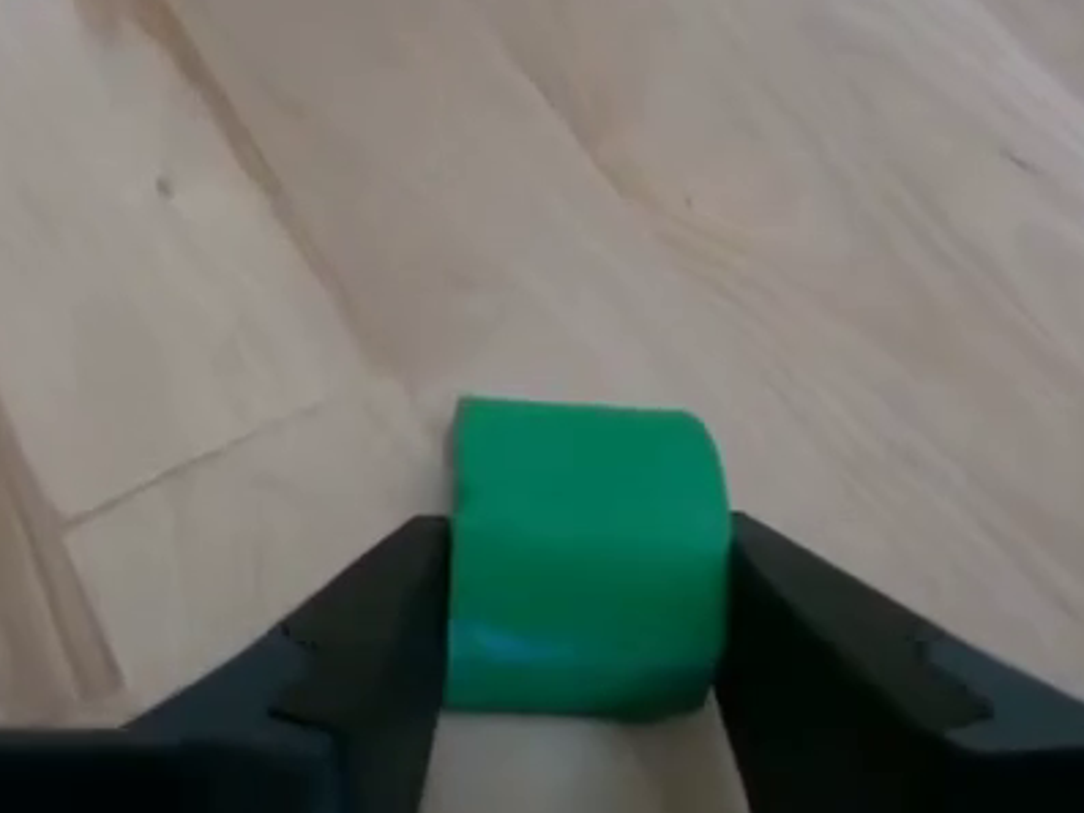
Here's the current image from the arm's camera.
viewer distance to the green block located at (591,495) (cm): 9.9
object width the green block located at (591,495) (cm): 2.9
